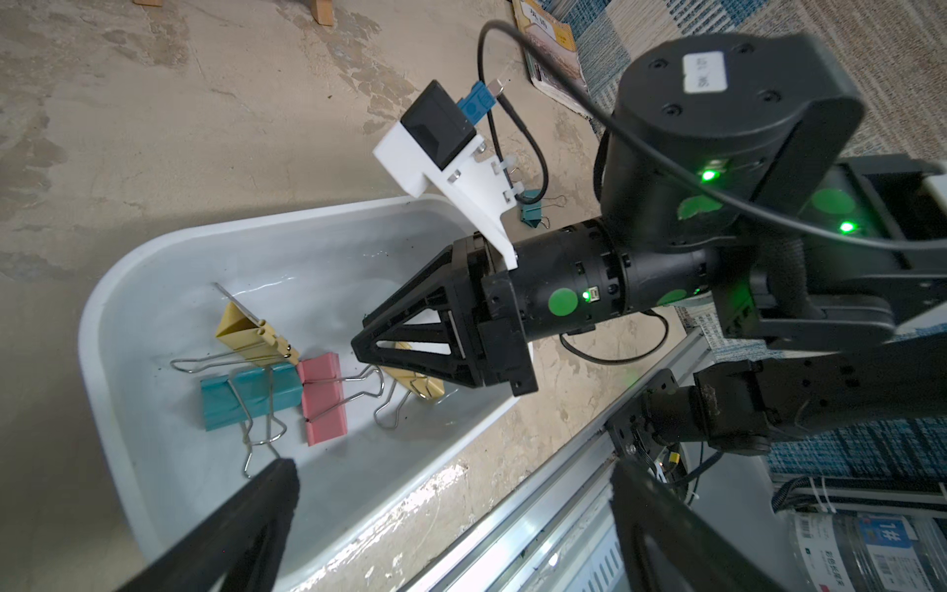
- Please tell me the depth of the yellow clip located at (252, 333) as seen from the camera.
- Depth: 17 centimeters.
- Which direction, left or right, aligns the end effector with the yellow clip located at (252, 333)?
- The yellow clip located at (252, 333)? left.
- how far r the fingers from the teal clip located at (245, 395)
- The fingertips are 15 centimeters from the teal clip located at (245, 395).
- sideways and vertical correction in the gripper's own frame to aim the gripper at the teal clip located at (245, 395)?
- The alignment correction needed for the teal clip located at (245, 395) in the end effector's frame is 12 centimeters left and 5 centimeters down.
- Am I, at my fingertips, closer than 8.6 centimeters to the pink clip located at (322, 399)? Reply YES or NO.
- NO
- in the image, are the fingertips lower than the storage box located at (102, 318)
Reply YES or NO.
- YES.
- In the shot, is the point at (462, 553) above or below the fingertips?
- In the shot, the point at (462, 553) is below the fingertips.
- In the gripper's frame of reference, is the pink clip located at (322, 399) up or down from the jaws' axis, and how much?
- The up/down offset of the pink clip located at (322, 399) from the tool axis, in the tool frame, is 7 centimeters down.
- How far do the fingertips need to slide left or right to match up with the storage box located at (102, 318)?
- It comes to 15 centimeters left.
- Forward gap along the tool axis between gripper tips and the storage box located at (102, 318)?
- Roughly 5 centimeters.
